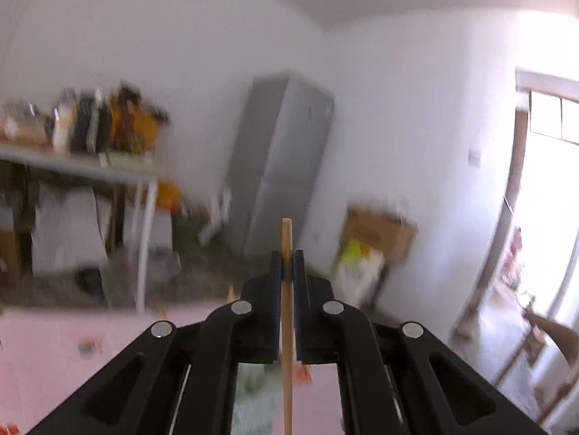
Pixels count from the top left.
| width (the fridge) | 85.3 cm |
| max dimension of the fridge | 162.1 cm |
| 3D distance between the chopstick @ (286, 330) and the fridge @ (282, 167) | 204.7 cm |
